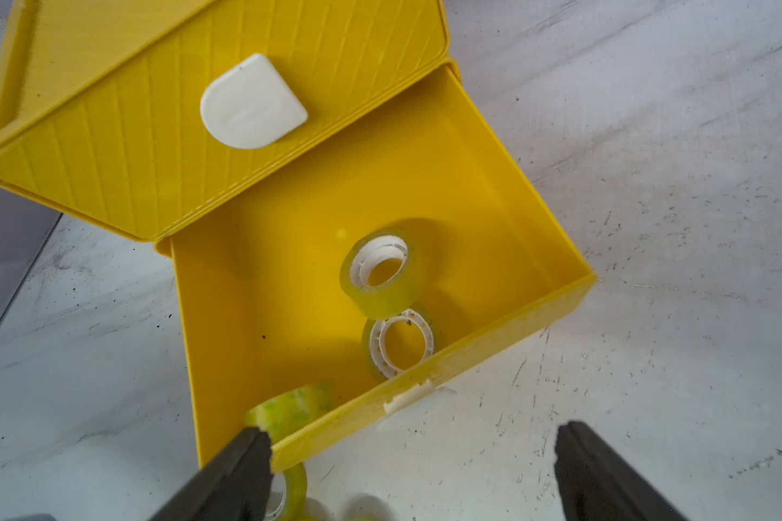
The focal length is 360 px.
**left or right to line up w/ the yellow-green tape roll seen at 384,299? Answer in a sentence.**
With the gripper as reference, the yellow-green tape roll seen at 384,299 sits to the left.

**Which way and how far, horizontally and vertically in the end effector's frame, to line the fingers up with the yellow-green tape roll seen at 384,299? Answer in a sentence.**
Aligning the claw with the yellow-green tape roll seen at 384,299 in the gripper's frame takes 1.4 centimeters left and 2.6 centimeters down.

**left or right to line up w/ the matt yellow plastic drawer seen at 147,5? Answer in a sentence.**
With the gripper as reference, the matt yellow plastic drawer seen at 147,5 sits to the left.

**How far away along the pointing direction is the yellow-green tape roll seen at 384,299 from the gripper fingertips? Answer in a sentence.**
In the gripper's forward direction, the gap from the tips to the yellow-green tape roll seen at 384,299 measures 9.6 centimeters.

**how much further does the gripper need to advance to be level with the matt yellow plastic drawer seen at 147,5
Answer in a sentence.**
The forward offset of the matt yellow plastic drawer seen at 147,5 from the gripper's fingertips along the tool axis is 10.5 centimeters.

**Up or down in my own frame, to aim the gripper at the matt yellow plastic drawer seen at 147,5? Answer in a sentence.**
In gripper coordinates, pointing straight at the matt yellow plastic drawer seen at 147,5 requires the gripper to move up.

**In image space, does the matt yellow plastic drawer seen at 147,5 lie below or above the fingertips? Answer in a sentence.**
The matt yellow plastic drawer seen at 147,5 appears above the fingertips in the picture.

